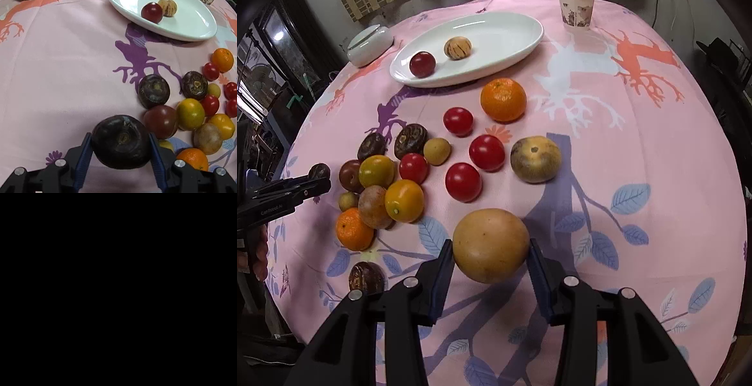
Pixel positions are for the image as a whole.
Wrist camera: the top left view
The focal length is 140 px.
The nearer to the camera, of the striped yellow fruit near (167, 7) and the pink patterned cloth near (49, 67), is the pink patterned cloth.
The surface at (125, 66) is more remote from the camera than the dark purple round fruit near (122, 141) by 9.8 cm.
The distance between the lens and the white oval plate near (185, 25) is 25.4 cm.
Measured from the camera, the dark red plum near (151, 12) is 20.9 cm away.
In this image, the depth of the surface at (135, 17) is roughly 19.6 cm.
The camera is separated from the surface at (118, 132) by 10.3 cm.
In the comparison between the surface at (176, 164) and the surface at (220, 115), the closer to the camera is the surface at (176, 164).
